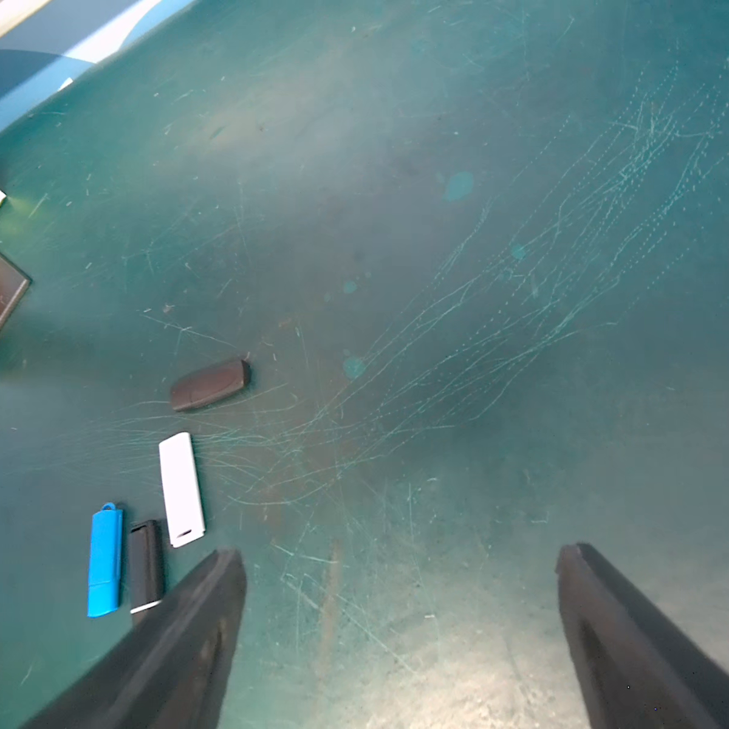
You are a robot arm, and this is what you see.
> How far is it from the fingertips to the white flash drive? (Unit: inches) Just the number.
7.8
